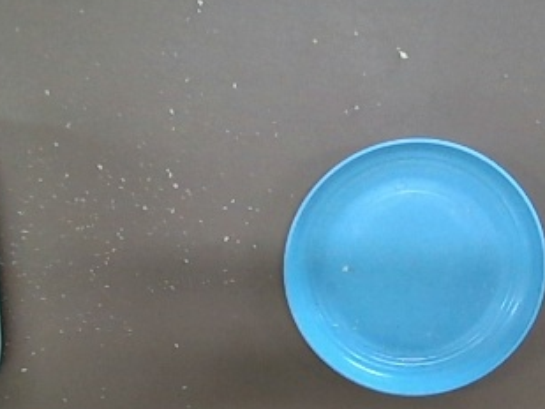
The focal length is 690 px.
**Quick check: how far is the spot at x=441, y=97 from the spot at x=457, y=194? In inches, please. Round it.**
About 3 inches.

**Quick check: how far is the spot at x=418, y=80 from the spot at x=76, y=80? In inches, please. Round it.**
About 10 inches.

**Quick check: how far is the spot at x=293, y=11 from the spot at x=351, y=53? In inches, please. Round it.**
About 2 inches.

**the depth at the spot at x=418, y=80? In inches, please. Round it.**
About 20 inches.

**What's the camera depth reading for the spot at x=293, y=11? In inches, please. Round it.**
About 20 inches.

**How far is the spot at x=380, y=111 from where the picture was taken? In inches, please. Round it.**
About 20 inches.

**Give me the depth of the spot at x=457, y=194. In inches, please. Round it.**
About 20 inches.

**10 inches: is the spot at x=351, y=53 farther than that from the camera? (Y/N)**
Y.

